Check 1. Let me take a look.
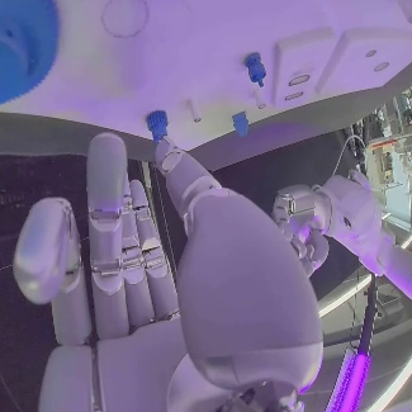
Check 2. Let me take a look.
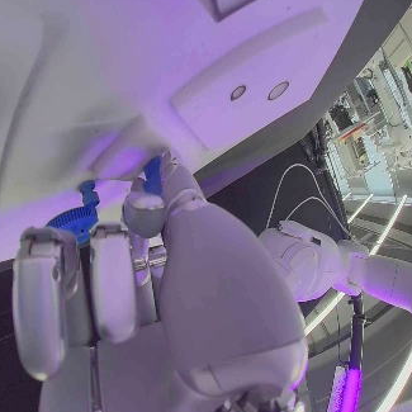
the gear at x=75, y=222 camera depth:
5.4 in
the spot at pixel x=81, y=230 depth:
5.8 in
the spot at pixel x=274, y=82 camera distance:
4.7 in
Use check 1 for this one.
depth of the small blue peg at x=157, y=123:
6.5 in
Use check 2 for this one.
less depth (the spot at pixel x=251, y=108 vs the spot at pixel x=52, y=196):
The spot at pixel x=52, y=196
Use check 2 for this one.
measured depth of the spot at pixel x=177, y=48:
2.6 in
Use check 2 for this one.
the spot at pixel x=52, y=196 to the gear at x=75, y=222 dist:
1.8 in
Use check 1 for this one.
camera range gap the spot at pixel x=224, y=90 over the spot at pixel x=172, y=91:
1.0 in
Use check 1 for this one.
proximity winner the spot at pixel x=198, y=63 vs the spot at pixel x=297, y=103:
The spot at pixel x=198, y=63
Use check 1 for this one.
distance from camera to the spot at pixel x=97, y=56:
2.9 in
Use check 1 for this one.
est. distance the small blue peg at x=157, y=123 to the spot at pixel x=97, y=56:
3.6 in
